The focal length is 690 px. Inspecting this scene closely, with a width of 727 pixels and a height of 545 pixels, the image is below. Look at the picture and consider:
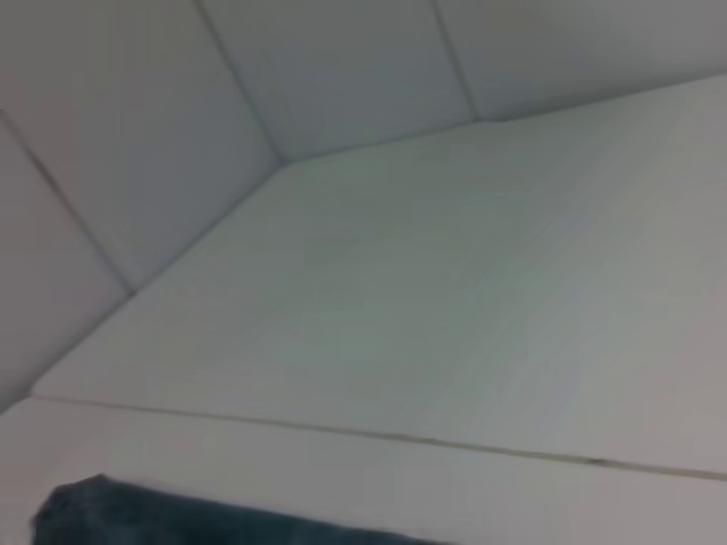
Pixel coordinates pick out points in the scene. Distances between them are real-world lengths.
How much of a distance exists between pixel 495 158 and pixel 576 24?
176 millimetres

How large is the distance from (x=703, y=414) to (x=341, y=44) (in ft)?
2.413

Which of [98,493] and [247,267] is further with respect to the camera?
[247,267]

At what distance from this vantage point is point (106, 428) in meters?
0.672

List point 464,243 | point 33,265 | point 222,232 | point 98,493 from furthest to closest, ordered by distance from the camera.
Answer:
point 222,232 → point 33,265 → point 464,243 → point 98,493

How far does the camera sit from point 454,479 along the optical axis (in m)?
0.419

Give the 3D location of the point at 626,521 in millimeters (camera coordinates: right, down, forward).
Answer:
(128, 124, 348)

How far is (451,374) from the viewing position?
1.667 ft

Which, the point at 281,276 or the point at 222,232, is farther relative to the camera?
the point at 222,232

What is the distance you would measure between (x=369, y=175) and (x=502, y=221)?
33.0 cm

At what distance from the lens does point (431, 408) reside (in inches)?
19.09

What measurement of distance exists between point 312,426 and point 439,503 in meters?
0.148

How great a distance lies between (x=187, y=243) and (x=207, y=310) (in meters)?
0.239

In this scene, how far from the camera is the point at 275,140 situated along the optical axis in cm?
112.3

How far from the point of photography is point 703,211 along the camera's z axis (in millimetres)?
551

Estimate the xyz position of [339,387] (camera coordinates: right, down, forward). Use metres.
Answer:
(-0.025, 0.092, 0.556)

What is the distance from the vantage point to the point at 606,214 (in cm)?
61.0

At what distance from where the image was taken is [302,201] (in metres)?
0.997

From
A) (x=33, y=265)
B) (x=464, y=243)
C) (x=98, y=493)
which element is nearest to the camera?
(x=98, y=493)

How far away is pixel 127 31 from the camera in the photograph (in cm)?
93.3

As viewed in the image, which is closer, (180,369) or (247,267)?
(180,369)

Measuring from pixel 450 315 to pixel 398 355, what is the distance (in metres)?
0.058

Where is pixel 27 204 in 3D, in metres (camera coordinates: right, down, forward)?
(-0.412, -0.084, 0.836)
